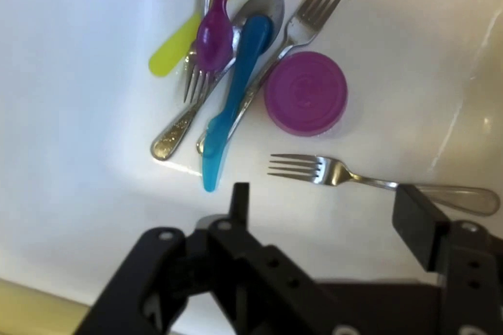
> To bring the purple spoon at 214,42 horizontally closer to the upturned purple cup at 306,93, is moving it leftward in the image the wrong way?
yes
> Suppose the purple spoon at 214,42 and the metal fork at 330,172 trade spots. Would the purple spoon at 214,42 then be the one farther right in the image?
yes
> If a spotlight sweeping sideways lit the metal fork at 330,172 first and then the yellow-green utensil at 175,47, which way was it moving, right or left?
left
> If the camera pans left, will the yellow-green utensil at 175,47 drift toward the middle of the frame?
yes
